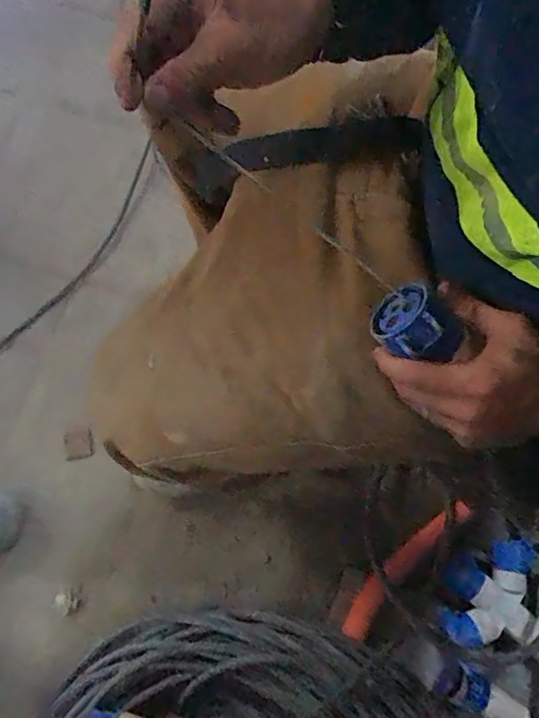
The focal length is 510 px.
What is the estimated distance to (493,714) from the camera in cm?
70.6

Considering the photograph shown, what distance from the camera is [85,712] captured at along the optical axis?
2.285ft

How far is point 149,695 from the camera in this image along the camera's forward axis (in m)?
0.699

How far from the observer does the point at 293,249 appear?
0.422 metres

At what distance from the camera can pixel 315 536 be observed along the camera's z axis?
2.753 ft

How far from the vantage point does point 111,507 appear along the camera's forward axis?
832mm

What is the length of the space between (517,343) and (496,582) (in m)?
0.573

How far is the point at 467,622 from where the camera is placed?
74.2cm

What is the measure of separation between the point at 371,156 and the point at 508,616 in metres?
0.681

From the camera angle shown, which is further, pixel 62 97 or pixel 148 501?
pixel 62 97

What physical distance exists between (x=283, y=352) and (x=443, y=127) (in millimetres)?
189

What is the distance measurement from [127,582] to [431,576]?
467 mm

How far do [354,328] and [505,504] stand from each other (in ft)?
1.808

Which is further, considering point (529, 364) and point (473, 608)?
point (473, 608)

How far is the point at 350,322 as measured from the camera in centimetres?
39.1

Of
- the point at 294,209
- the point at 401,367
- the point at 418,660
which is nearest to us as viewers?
the point at 401,367

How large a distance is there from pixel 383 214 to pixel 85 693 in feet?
2.440

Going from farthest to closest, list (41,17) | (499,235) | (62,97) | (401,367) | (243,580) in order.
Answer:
(41,17)
(62,97)
(243,580)
(401,367)
(499,235)

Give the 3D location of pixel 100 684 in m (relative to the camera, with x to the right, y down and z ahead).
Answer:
(-0.238, 0.459, 0.714)

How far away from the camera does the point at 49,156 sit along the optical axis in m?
0.934

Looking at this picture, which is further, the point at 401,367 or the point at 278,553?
the point at 278,553

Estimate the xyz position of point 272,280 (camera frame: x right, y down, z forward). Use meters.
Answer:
(0.003, -0.064, 0.414)

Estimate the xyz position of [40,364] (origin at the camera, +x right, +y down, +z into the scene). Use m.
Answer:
(-0.412, 0.009, 0.911)
